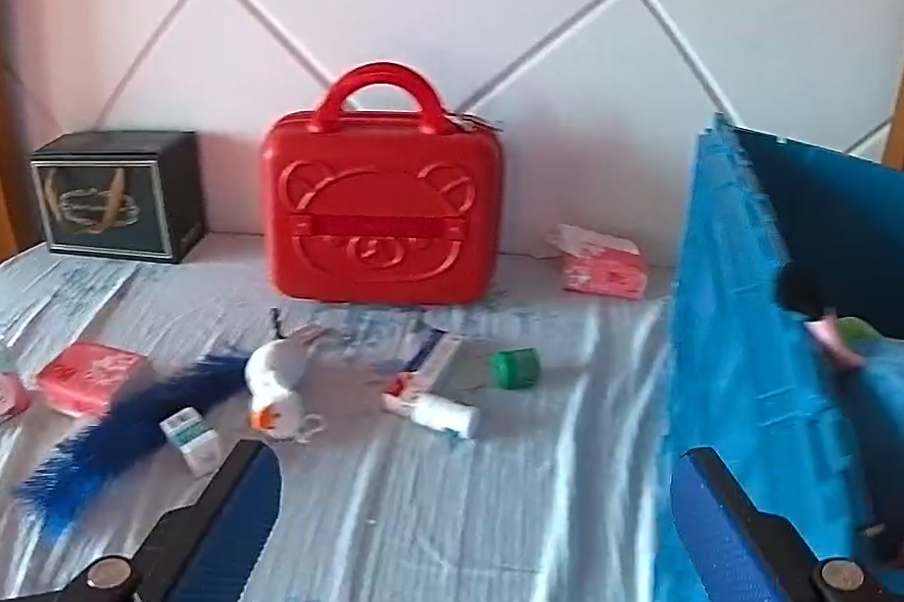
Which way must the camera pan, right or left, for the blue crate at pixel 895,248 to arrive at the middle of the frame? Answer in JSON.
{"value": "right"}
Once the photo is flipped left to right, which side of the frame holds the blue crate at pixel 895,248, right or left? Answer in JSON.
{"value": "left"}
